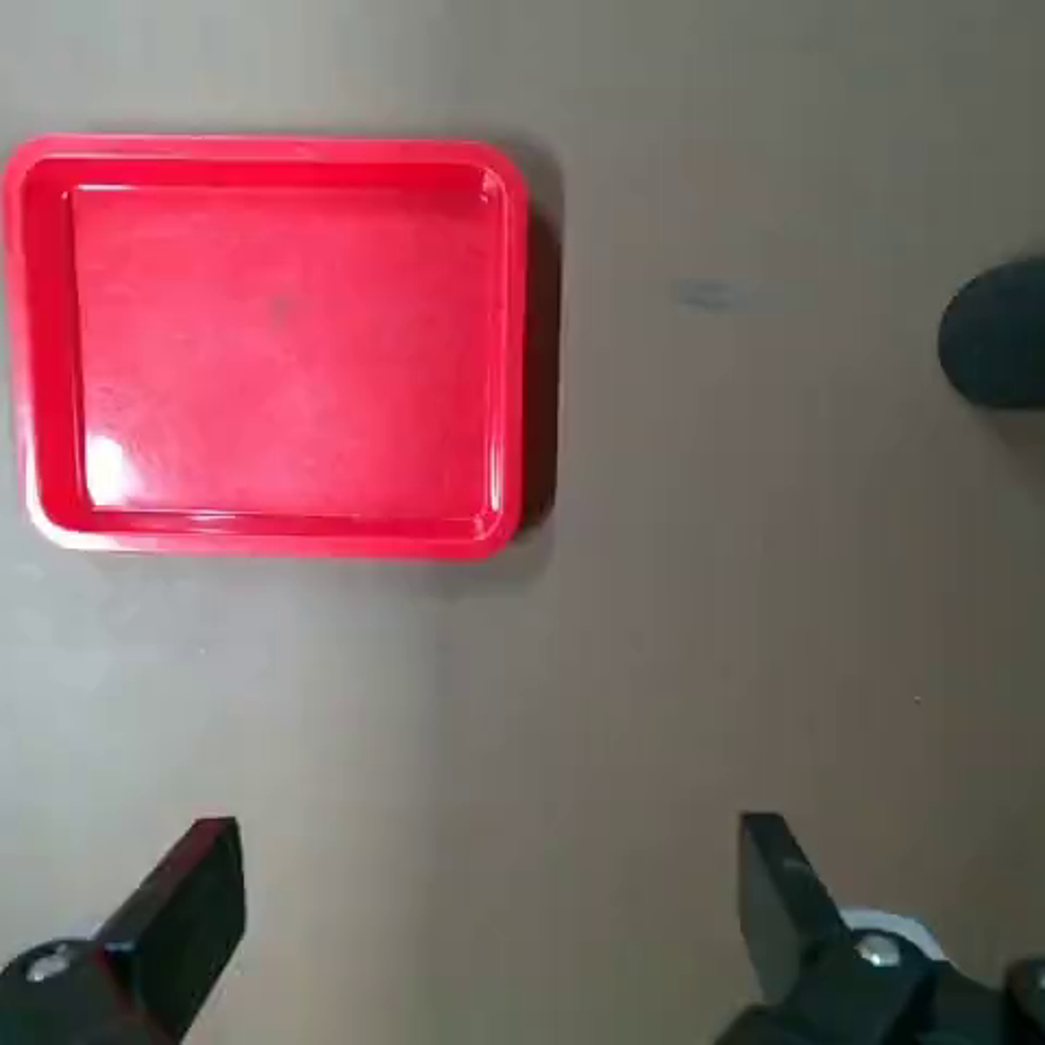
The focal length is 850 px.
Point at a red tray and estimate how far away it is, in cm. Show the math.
Location: (271, 327)
Endpoints: (13, 341), (520, 349)
Span in pixels = √((520 - 13)² + (349 - 341)²) = 507 px
Real span ≈ 32.7 cm
Depth = focal length · real span / span in pixels = 850 · 32.7 / 507 = 54.8 cm
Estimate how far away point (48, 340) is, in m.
0.55
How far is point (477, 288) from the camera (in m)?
0.56
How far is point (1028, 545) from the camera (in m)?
0.58
